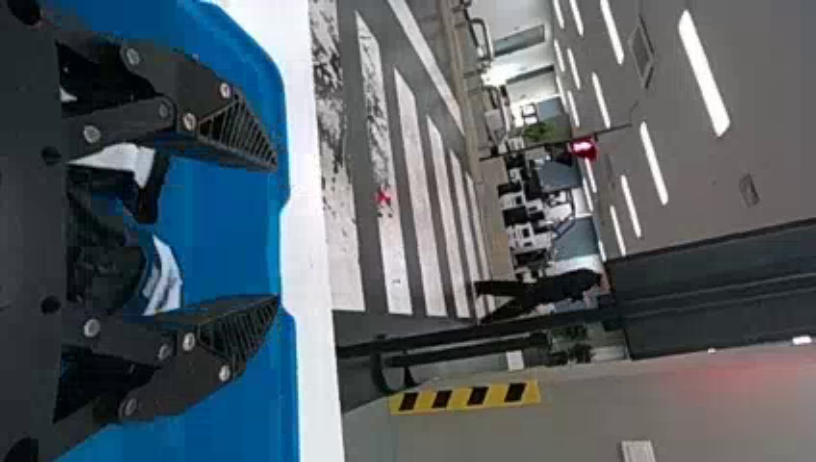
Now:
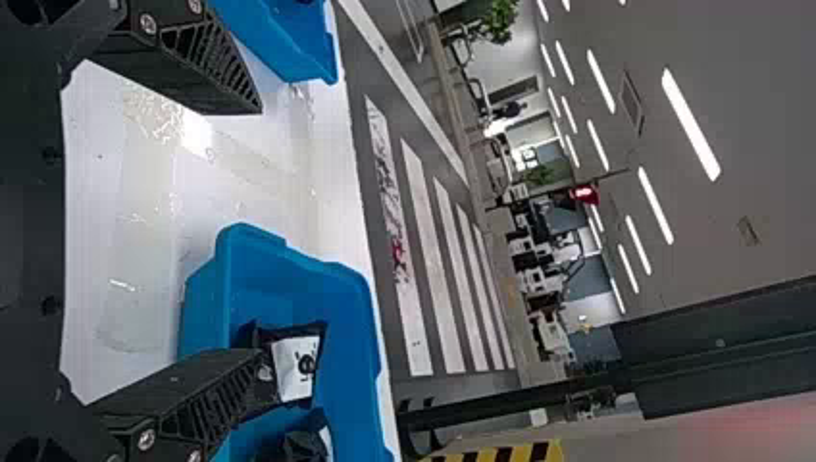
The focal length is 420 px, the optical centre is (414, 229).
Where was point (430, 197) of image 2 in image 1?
[421, 136]
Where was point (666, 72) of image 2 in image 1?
[685, 14]
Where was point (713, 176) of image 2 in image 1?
[720, 130]
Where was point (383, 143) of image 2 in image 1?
[374, 69]
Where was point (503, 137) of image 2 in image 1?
[503, 90]
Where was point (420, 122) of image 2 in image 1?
[417, 56]
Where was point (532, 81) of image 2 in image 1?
[539, 30]
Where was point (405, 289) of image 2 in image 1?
[387, 224]
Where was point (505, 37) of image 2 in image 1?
out of view
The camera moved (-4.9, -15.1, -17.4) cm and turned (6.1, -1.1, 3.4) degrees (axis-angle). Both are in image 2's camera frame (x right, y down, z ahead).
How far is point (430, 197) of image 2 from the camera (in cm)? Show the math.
In image 1: (421, 136)
Lens distortion: small
Corrected for the turn = (421, 136) rotated by (-6.1, 1.1, -3.4) degrees = (425, 181)
Disparity in y = 181 - 197 = -16 px
Pixels from centre = 181 - 229 = -48 px
Depth = (focal length * move down - pixels from centre * move ahead) / disparity = (420 * (-15.1) - (-48) * (-17.4)) / (-16) = (-6342 - 835.2) / (-16) = -7177.2 / (-16) = 448.6 cm
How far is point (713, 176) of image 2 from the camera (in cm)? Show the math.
In image 1: (720, 130)
Lens distortion: small
Corrected for the turn = (720, 130) rotated by (-6.1, 1.1, -3.4) degrees = (721, 157)
Disparity in y = 157 - 176 = -19 px
Pixels from centre = 157 - 229 = -72 px
Depth = (focal length * move down - pixels from centre * move ahead) / disparity = (420 * (-15.1) - (-72) * (-17.4)) / (-19) = (-6342 - 1252.8) / (-19) = -7594.8 / (-19) = 399.7 cm
